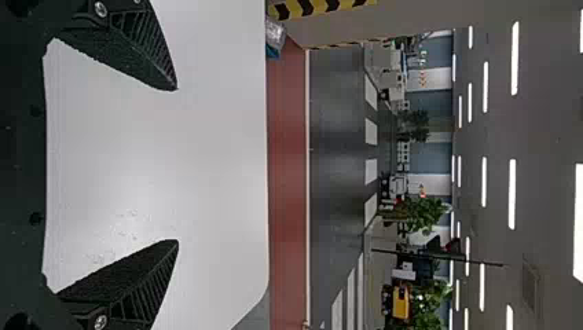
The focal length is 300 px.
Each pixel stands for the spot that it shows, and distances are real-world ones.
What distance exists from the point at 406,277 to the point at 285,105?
9.960m

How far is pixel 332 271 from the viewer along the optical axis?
4.166 meters

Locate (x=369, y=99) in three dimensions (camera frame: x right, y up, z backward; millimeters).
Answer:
(1744, 1525, -7105)

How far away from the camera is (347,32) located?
8.279 ft

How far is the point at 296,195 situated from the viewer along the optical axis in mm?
2991

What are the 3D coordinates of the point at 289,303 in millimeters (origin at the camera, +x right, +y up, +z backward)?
(-63, -1345, -2866)

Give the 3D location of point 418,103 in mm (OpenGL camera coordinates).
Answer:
(4717, 2303, -11438)

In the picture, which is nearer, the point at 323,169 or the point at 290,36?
the point at 290,36

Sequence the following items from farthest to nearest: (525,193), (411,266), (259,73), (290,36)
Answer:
(411,266), (525,193), (290,36), (259,73)

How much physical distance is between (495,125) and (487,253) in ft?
10.041

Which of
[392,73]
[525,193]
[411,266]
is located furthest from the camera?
[411,266]

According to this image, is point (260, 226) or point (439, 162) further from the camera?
point (439, 162)

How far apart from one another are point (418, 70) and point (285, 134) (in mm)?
10139

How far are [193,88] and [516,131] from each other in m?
6.428

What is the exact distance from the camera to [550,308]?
152.93 inches

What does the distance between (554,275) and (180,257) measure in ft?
16.571

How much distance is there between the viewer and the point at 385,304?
8.689 m

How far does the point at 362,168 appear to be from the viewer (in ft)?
20.490

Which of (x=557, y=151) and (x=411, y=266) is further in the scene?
(x=411, y=266)

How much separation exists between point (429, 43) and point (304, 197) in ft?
33.382

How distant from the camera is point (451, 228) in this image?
11057mm

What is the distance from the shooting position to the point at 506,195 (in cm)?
581.1

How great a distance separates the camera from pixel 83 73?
0.253 metres
